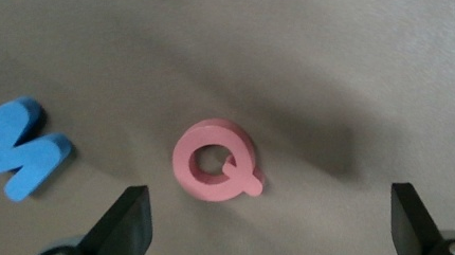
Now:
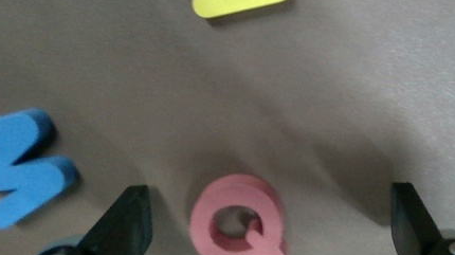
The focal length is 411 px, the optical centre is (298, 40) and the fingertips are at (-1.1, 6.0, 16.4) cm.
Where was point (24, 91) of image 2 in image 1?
[11, 84]
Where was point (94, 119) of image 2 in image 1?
[75, 96]
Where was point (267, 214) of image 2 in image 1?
[236, 147]
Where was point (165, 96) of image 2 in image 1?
[130, 65]
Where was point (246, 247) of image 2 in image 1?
[224, 178]
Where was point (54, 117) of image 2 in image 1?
[41, 101]
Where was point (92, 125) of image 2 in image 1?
[75, 101]
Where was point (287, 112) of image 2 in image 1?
[239, 64]
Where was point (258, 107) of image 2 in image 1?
[213, 61]
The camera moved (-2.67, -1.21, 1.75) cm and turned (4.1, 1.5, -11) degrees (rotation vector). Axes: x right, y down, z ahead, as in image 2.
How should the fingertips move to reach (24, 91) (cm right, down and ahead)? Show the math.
Match in image 1: (11, 84)
Lens distortion: small
Without the rotation = (11, 84) rotated by (-4.1, -1.5, 11) degrees = (-13, 57)
Parallax in x = -13 - 24 = -37 px
Pixels from centre = -13 - 298 = -311 px
Depth = (focal length * move right - pixels from centre * move ahead) / parallax = (411 * (-2.67) - (-311) * 1.75) / (-37) = (-1097.37 - (-544.25)) / (-37) = -553.12 / (-37) = 14.9 cm
Right of the camera = (x - centre x) * depth / focal length = (24 - 298) * 14.9 / 411 = -9.9 cm
Down from the camera = (y - centre y) * depth / focal length = (91 - 40) * 14.9 / 411 = 1.8 cm
Offset = (right, down, depth) - fingertips = (-9.9, 1.8, 14.9) - (-1.1, 6.0, 16.4) = (-8.8, -4.2, -1.5) cm
Between the fingers? no
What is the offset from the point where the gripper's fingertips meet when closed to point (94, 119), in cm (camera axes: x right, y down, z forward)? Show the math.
Match in image 1: (75, 96)
Lens distortion: small
Without the rotation = (75, 96) rotated by (-4.1, -1.5, 11) degrees = (49, 81)
Parallax in x = 49 - 94 = -45 px
Pixels from centre = 49 - 298 = -249 px
Depth = (focal length * move right - pixels from centre * move ahead) / parallax = (411 * (-2.67) - (-249) * 1.75) / (-45) = (-1097.37 - (-435.75)) / (-45) = -661.62 / (-45) = 14.7 cm
Right of the camera = (x - centre x) * depth / focal length = (94 - 298) * 14.7 / 411 = -7.3 cm
Down from the camera = (y - centre y) * depth / focal length = (119 - 40) * 14.7 / 411 = 2.8 cm
Offset = (right, down, depth) - fingertips = (-7.3, 2.8, 14.7) - (-1.1, 6.0, 16.4) = (-6.2, -3.2, -1.7) cm
Between the fingers? no
